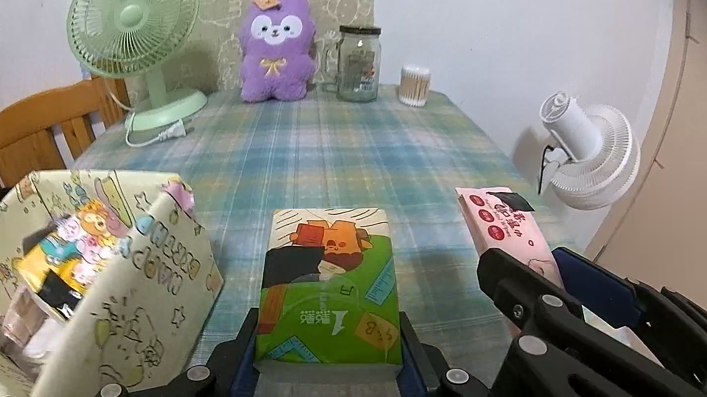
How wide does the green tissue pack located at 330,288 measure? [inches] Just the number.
1.9

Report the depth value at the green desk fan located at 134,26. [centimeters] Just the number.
29.0

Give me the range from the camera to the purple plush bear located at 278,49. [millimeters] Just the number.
439

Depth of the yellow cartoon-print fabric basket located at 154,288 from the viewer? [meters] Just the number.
0.131

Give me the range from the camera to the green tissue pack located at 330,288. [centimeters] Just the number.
10.7

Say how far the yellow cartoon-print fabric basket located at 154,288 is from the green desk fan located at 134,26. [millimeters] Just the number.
408

